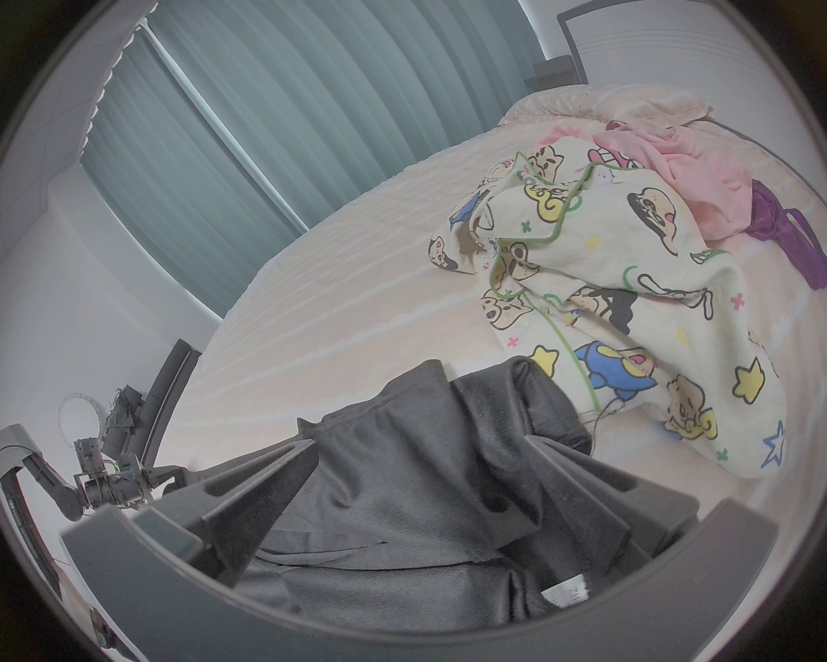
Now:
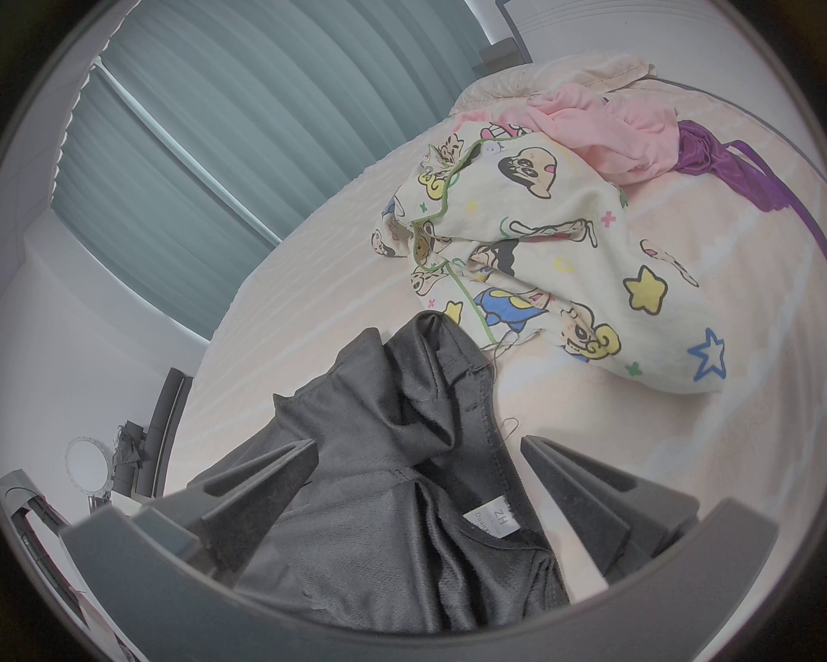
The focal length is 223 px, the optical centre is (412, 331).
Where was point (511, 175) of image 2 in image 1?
[644, 218]
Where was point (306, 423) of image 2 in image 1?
[339, 463]
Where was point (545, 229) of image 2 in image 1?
[676, 293]
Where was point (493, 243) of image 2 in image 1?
[604, 289]
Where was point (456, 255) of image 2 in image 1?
[550, 290]
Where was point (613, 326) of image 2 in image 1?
[714, 409]
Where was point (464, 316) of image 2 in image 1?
[560, 369]
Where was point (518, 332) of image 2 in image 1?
[624, 402]
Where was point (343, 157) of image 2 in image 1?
[382, 152]
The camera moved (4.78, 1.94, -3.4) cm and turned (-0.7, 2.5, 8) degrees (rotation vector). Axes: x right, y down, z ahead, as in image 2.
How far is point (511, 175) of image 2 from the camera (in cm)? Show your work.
Match in image 1: (644, 218)
Lens distortion: too large to triangulate
Depth by eye ~ 11.3 cm
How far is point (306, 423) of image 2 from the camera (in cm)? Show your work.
Match in image 1: (339, 463)
Lens distortion: too large to triangulate
Depth by eye ~ 17.6 cm
